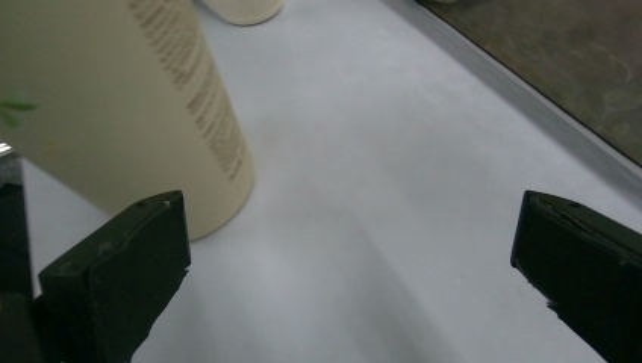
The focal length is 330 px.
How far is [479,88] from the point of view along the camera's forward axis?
0.703ft

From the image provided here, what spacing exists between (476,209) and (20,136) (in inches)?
7.41

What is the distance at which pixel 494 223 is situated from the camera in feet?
0.549

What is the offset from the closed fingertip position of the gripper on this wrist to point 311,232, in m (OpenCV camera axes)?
(-0.014, 0.020, 0.060)

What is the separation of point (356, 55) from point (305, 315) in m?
0.180

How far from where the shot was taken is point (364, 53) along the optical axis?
239 millimetres

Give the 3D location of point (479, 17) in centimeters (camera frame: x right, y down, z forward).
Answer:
(10.6, -10.9, 21.8)

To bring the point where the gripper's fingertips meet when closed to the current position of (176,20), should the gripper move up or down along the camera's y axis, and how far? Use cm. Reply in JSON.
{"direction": "up", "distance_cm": 5.9}

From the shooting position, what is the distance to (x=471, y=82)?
0.218 metres

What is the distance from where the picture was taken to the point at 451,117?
0.669ft

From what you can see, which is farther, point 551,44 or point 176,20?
point 551,44

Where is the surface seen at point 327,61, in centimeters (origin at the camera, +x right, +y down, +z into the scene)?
(0.5, -8.7, 23.9)

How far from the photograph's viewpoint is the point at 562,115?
0.197 m

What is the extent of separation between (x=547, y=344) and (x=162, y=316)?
173mm

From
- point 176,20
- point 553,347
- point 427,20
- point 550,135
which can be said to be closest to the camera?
point 176,20

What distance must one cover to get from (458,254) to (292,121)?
0.407 ft

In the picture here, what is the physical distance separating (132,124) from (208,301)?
9.3 centimetres

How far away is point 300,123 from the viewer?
0.211 metres

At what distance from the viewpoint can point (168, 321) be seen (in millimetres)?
155

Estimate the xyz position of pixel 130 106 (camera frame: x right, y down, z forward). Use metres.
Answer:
(-0.059, -0.023, 0.102)

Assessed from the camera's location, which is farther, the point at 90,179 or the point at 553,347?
the point at 553,347

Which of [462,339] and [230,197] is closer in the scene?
[462,339]

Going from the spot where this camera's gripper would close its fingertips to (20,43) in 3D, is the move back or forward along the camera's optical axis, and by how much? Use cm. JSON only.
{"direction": "back", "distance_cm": 3.5}

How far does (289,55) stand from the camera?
0.804 ft

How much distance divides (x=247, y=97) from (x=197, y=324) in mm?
145

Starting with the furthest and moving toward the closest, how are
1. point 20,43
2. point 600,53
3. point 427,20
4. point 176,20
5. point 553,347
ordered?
point 427,20 > point 600,53 > point 553,347 > point 176,20 > point 20,43

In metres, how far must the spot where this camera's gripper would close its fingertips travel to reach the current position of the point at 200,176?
0.067
